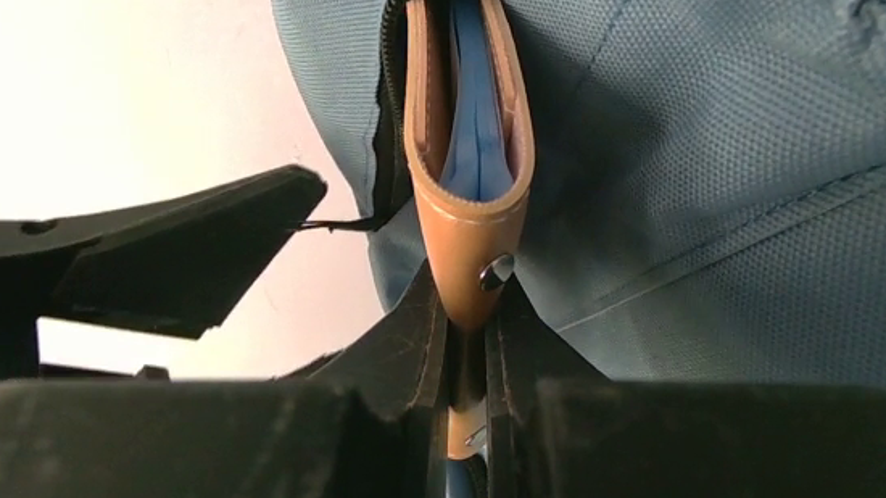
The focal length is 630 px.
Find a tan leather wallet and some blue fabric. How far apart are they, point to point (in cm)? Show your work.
Tan leather wallet: pixel (469, 236), depth ≈ 8.8 cm
Blue fabric: pixel (748, 0), depth ≈ 8.1 cm
Difference across the image ≈ 4.8 cm
Depth difference = 8.8 − 8.1 = 0.7 cm
Distance = √(difference across the image² + depth difference²) = √(4.8² + 0.7²) = 4.9 cm
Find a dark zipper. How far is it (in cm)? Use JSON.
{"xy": [390, 195], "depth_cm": 17.8}
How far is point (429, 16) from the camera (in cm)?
11.3
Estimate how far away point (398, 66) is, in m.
0.126
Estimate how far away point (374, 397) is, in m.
0.074
